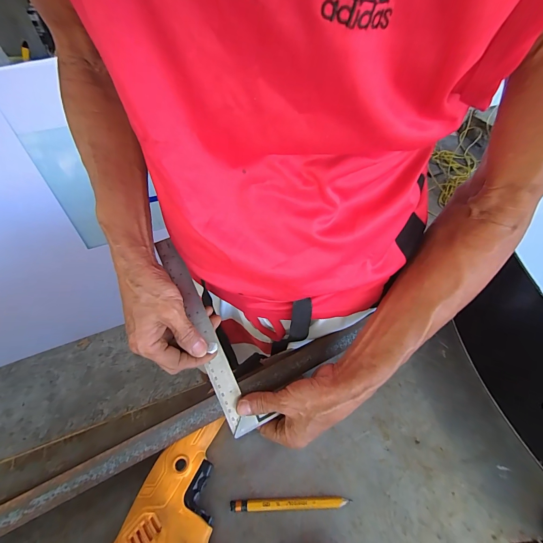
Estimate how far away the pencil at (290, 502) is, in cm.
32.2
